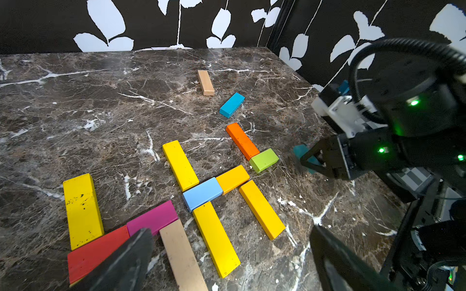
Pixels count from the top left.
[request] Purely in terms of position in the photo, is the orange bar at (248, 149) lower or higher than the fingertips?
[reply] higher
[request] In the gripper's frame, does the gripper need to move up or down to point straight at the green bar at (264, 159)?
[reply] down
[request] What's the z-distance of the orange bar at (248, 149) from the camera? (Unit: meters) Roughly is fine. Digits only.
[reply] 0.35
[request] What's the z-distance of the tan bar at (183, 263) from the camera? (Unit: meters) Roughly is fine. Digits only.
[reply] 0.21
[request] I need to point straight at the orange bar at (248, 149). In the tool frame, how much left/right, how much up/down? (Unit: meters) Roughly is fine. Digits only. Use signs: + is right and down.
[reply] (0.04, 0.08)
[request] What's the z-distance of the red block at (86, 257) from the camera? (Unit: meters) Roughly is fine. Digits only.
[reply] 0.19
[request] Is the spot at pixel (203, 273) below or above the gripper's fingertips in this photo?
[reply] below
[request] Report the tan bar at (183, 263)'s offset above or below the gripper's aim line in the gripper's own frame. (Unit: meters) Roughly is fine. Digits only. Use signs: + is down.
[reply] 0.13
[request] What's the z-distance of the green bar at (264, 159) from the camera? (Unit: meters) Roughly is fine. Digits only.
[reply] 0.34
